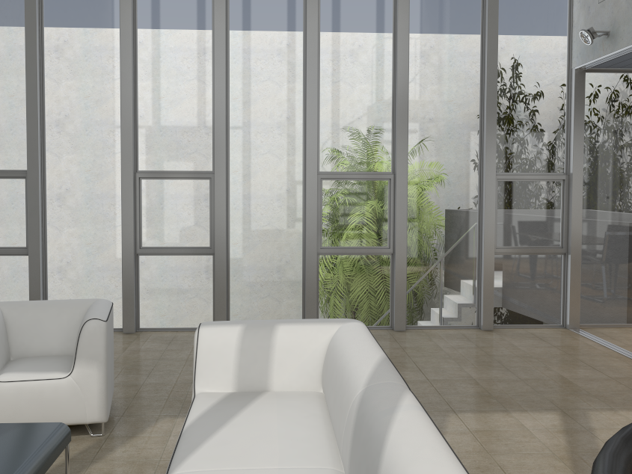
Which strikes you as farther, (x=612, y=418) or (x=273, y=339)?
(x=612, y=418)

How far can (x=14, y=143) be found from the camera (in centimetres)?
654

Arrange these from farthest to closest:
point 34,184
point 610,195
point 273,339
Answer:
point 610,195 > point 34,184 > point 273,339

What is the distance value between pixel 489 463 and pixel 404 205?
3.52m

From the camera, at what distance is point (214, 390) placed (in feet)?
11.6

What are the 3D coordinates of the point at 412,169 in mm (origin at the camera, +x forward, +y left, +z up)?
(6831, -994, 698)

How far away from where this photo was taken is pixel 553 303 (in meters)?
7.03

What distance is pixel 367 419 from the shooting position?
2265mm

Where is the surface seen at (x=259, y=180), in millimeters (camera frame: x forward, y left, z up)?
(6732, 571, 575)

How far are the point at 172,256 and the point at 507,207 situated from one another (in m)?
3.49

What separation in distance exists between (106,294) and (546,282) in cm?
455

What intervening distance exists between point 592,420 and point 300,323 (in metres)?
2.03

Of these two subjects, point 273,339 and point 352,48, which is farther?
point 352,48

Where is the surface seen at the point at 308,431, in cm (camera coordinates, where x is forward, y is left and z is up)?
(293, 3, -85)

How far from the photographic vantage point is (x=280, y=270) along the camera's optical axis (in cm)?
681

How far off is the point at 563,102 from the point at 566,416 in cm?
377

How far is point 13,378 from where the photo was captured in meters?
3.76

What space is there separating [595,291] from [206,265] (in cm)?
409

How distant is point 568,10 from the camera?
6814 millimetres

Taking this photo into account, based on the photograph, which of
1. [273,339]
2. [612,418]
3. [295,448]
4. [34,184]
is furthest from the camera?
[34,184]

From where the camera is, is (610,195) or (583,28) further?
(610,195)

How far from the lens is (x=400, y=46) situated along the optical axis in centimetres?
662

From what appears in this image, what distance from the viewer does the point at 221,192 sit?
6.60 m
